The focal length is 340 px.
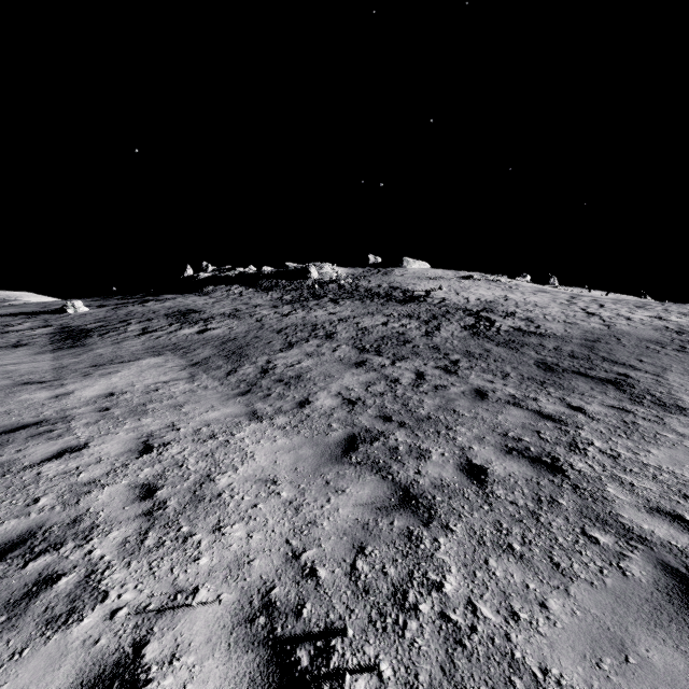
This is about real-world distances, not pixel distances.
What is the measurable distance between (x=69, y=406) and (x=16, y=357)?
28.2ft

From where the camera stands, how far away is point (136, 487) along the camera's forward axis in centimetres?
416

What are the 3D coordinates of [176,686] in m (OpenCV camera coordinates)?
(-1.00, 2.04, 2.05)

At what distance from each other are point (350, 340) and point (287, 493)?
11.0m

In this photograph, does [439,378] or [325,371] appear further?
[325,371]

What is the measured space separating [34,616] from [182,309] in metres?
27.9

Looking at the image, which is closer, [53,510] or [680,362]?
[53,510]

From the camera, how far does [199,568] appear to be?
295 centimetres

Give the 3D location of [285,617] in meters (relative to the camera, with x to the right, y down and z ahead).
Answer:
(-0.43, 2.01, 2.54)

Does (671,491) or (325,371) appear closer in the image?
(671,491)

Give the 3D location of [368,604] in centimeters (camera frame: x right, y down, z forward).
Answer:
(19, 200, 264)

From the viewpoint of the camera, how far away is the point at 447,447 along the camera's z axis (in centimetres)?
540

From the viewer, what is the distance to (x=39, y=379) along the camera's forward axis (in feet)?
31.9

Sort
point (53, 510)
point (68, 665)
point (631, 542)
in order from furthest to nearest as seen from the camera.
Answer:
1. point (53, 510)
2. point (631, 542)
3. point (68, 665)

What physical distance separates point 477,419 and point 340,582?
4.53 meters

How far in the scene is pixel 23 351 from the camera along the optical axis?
14.5 meters

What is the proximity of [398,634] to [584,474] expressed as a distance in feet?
11.4

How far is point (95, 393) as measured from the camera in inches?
330

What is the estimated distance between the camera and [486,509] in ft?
12.5

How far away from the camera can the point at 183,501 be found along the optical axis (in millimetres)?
3922

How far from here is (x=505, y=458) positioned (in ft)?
16.4

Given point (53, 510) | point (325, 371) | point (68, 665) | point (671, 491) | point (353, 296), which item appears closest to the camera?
point (68, 665)

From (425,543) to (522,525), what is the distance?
1.08 m
